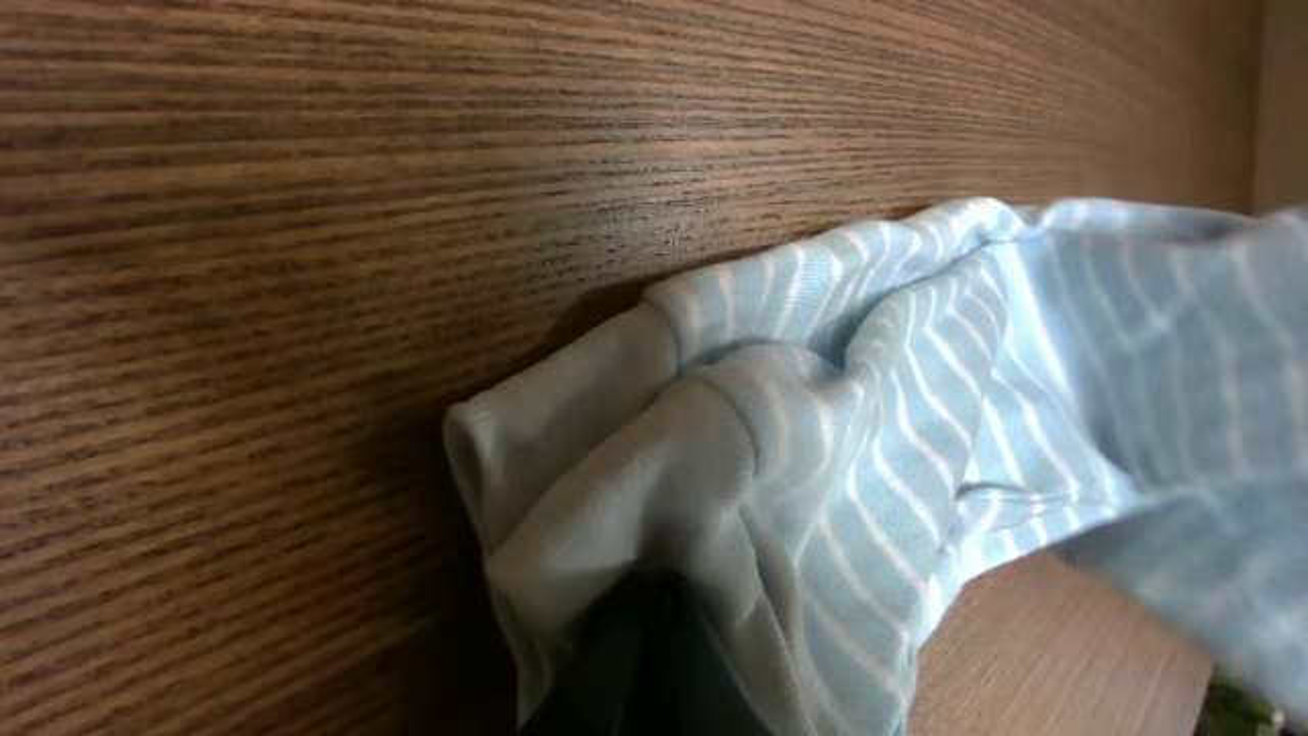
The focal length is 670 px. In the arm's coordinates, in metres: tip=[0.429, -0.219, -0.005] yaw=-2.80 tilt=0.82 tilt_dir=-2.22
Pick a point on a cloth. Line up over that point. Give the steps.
Cloth: pixel (859, 450)
Going straight down, the gripper lands at: (610, 587)
Offset right in the image ~ 0.049 m
Offset up in the image ~ 0.018 m
Image right, in the arm's axes = (cos(yaw), sin(yaw)) = (cos(-2.80), sin(-2.80)) = (-0.942, -0.335)
Image up, in the arm's axes = (-sin(yaw), cos(yaw)) = (0.335, -0.942)
Move = offset right * image right + offset up * image up = 0.049 * (-0.942, -0.335) + 0.018 * (0.335, -0.942) = (-0.040, -0.033) m
Target = tip + move = (0.429, -0.219) + (-0.040, -0.033) = (0.389, -0.252) m
Length of the move = sqrt((-0.040)**2 + (-0.033)**2) = 0.052 m
Lined up before the move (within 0.02 m)? 0.052 >= 0.02, so no
